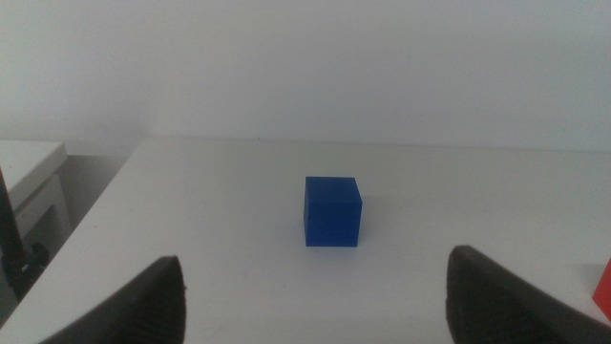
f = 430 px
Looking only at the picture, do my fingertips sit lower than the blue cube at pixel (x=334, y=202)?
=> yes
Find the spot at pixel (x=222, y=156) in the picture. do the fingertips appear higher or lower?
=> lower
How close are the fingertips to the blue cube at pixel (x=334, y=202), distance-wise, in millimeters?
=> ~269 millimetres
